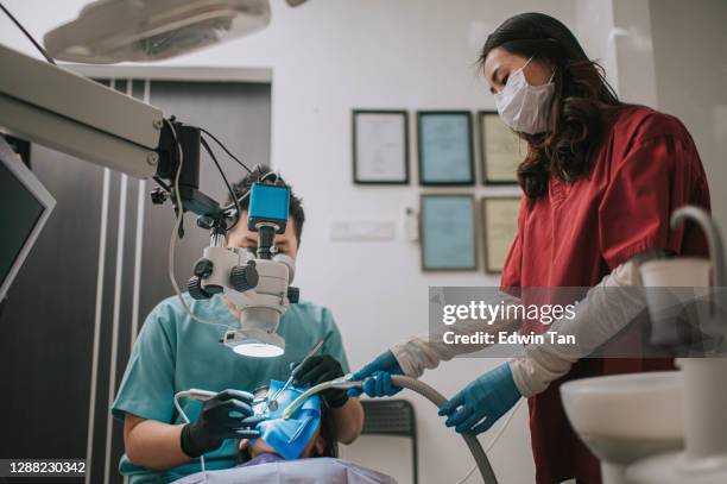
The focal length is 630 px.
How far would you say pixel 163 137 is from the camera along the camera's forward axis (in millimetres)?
985

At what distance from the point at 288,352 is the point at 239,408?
39 centimetres

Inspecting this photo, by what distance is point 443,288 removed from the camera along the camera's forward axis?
90.6 inches

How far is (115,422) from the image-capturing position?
242 centimetres

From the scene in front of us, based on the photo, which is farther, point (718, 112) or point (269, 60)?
point (269, 60)

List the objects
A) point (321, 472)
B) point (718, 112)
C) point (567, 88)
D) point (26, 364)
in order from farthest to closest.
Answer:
point (26, 364) → point (718, 112) → point (567, 88) → point (321, 472)

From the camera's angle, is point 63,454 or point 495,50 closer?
point 495,50

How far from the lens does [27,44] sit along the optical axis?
8.27 feet

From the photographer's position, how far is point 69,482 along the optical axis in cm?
236

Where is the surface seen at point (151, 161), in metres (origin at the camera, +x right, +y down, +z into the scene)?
(-0.32, -0.12, 0.97)

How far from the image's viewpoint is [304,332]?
5.78 feet

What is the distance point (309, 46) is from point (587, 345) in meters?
1.92

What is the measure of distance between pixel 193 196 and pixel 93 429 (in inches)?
68.9

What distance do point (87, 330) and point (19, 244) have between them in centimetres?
159

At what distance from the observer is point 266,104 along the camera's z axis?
271cm

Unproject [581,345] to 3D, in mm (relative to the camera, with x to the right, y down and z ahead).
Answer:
(370, 176, 1078)

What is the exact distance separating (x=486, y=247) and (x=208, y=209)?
1.61 meters

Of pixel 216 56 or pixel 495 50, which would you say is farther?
pixel 216 56

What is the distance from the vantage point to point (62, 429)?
238 centimetres

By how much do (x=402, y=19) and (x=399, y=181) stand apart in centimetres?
70

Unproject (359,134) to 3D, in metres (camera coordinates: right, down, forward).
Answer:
(-0.02, -0.43, 2.55)

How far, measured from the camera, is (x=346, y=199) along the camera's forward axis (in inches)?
98.6

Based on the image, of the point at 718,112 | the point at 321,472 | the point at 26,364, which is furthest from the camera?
the point at 26,364
